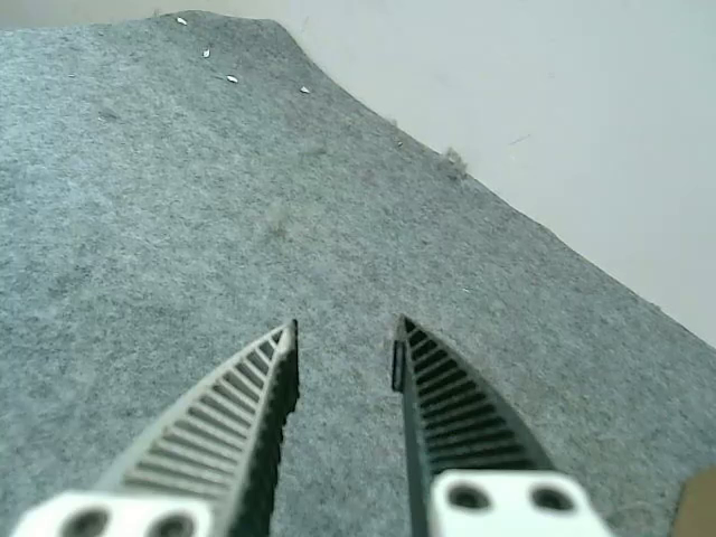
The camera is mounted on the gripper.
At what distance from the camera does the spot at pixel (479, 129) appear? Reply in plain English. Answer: Along the camera's viewing axis, the spot at pixel (479, 129) is 445mm out.
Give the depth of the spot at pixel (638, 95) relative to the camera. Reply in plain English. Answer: Seen from the camera, the spot at pixel (638, 95) lies at a depth of 369mm.
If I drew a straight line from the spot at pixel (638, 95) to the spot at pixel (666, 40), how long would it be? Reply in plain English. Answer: The Euclidean distance from the spot at pixel (638, 95) to the spot at pixel (666, 40) measures 39mm.
